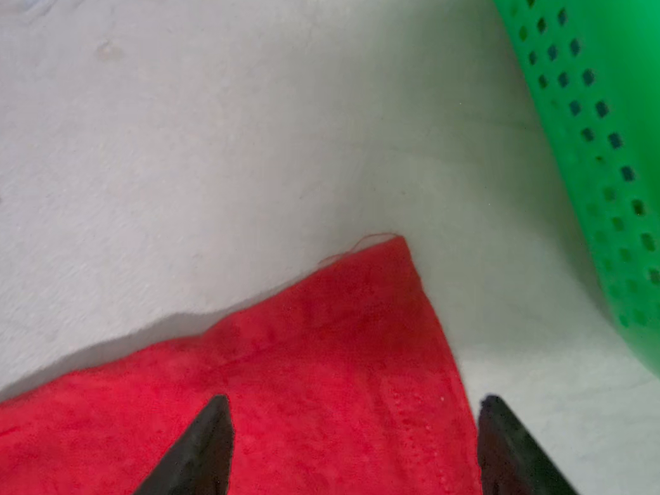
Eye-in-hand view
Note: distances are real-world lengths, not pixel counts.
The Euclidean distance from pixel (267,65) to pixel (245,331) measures 8.3 cm.
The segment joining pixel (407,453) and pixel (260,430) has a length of 4.6 cm.
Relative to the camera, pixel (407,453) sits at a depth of 13.9 cm.
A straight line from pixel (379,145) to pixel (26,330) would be 12.8 cm long.
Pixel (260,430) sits 14.1 cm from the camera.
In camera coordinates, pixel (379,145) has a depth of 14.1 cm.
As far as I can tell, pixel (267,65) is 14.3 cm from the camera.
